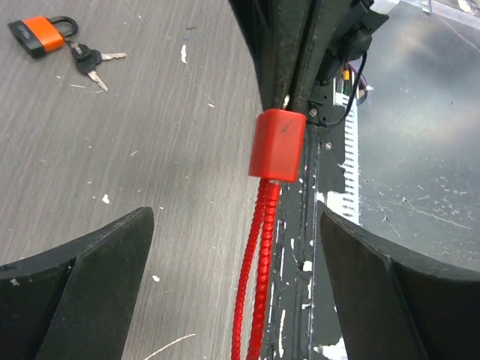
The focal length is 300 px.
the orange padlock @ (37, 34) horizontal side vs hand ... Left
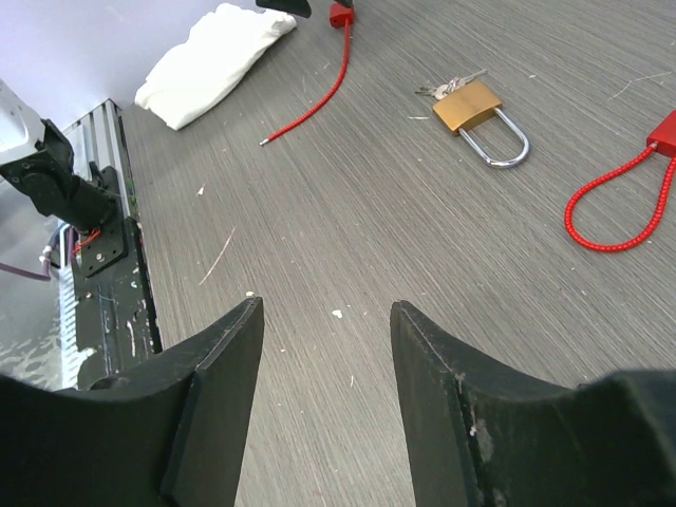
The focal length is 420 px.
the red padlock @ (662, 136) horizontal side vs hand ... Right
